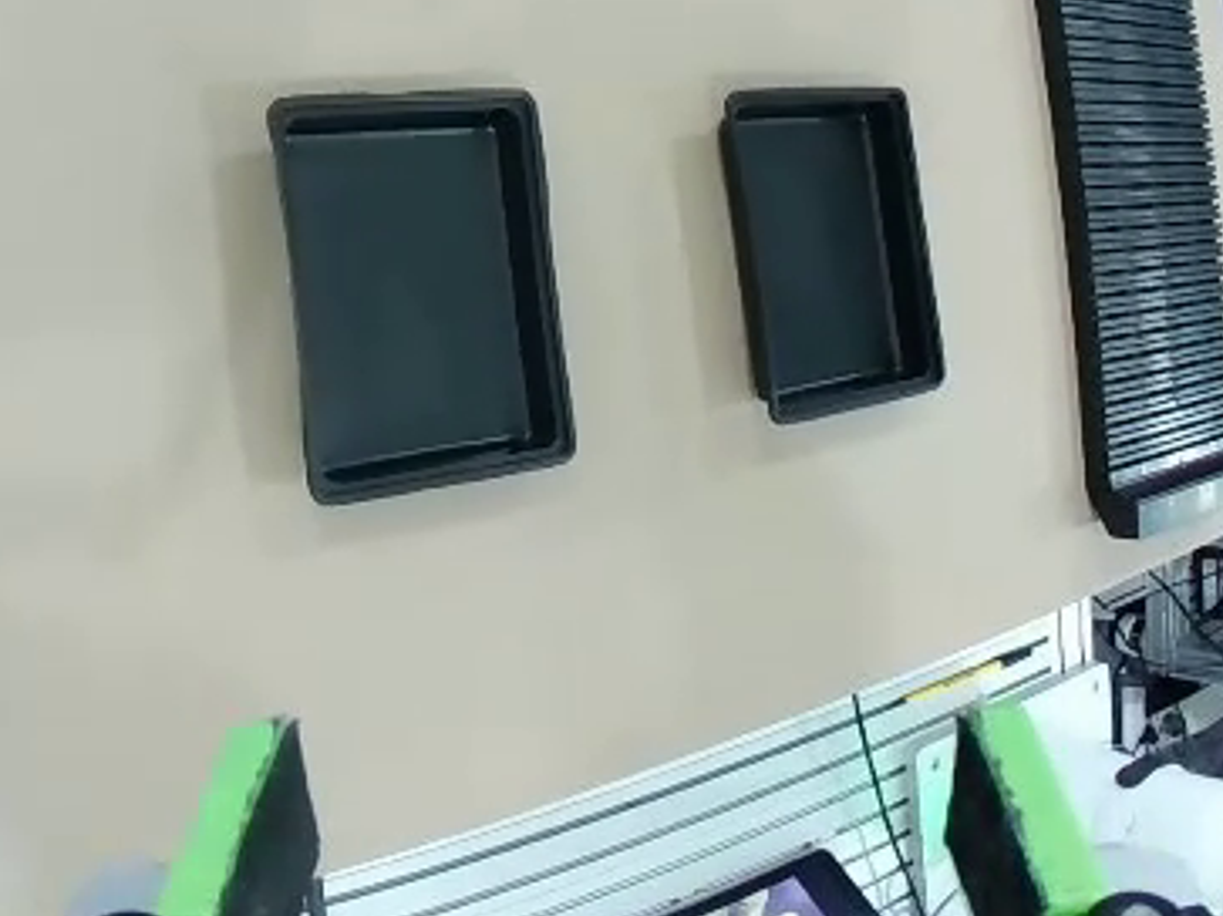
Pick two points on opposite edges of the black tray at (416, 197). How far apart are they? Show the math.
Real size ≈ 18.9 cm
Edge pixels: (400, 96), (443, 484)
Size in the image = √((443 − 400)² + (484 − 96)²) = 390 px
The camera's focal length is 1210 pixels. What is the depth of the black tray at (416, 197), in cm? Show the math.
Depth = focal length × real size / size in the image = 1210 × 18.9 / 390 = 58.6 cm
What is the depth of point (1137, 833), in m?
0.82
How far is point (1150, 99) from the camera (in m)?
0.86
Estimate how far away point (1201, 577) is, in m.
2.04
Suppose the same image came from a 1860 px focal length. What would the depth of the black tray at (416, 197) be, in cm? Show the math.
Depth = focal length × real size / size in the image = 1860 × 18.9 / 390 = 90.1 cm
